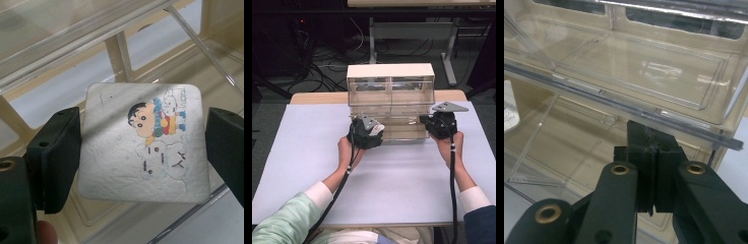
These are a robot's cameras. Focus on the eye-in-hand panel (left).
### What's the actual width across the flat silver packet at <143, 141>? Answer in a sentence.
It measures about 5.0 cm.

### How far off is the flat silver packet at <143, 141> from whoever took this picture? Tell me briefly.
8.9 cm, roughly.

